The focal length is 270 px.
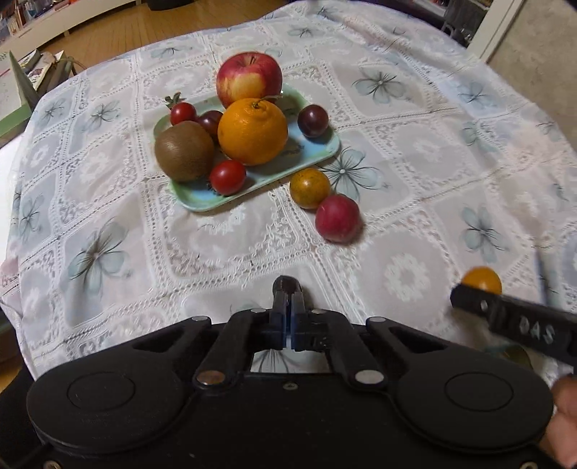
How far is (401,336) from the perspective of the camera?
85 millimetres

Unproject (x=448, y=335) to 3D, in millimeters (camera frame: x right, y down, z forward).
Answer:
(146, 93, 207)

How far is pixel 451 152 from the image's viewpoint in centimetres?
30.9

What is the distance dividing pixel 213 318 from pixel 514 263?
13.62 inches

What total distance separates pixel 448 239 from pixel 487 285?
0.332ft

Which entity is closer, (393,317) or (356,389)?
(356,389)

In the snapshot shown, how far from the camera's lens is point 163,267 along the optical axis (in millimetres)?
208

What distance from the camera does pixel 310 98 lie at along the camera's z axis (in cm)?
32.0

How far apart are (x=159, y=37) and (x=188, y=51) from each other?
1263mm

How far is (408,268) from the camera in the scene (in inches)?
9.13

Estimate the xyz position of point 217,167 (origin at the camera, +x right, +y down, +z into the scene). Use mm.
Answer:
(-68, -62, 235)

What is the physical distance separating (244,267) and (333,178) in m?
0.130

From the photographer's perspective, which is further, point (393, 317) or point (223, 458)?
point (393, 317)

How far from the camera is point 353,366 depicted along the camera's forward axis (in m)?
0.065

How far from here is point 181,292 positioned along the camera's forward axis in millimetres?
200

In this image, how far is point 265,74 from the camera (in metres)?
0.241

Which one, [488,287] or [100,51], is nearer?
[488,287]

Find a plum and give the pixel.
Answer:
[338, 218]
